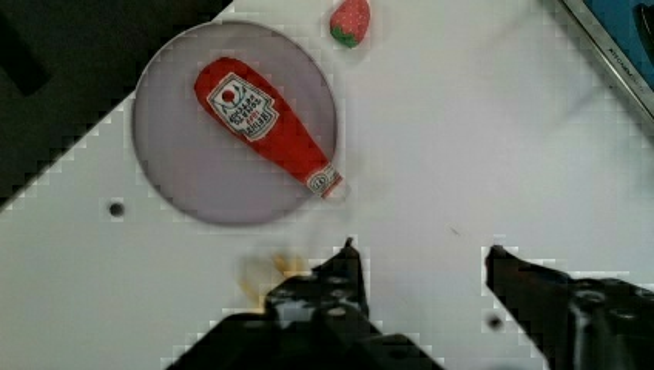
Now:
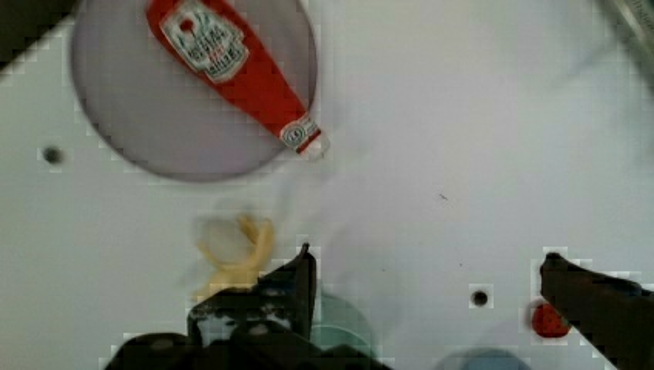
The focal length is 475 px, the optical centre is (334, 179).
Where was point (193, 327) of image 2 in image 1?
on the gripper
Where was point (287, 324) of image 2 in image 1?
on the gripper
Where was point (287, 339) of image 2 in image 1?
on the gripper
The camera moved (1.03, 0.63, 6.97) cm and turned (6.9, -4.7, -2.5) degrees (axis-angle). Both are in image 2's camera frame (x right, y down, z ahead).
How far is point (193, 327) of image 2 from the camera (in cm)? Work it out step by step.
Same point in image 1: it moves with the camera, so can't triangulate
Depth ~ 10.5 cm
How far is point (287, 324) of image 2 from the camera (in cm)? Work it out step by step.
Same point in image 1: it moves with the camera, so can't triangulate
Depth ~ 10.8 cm
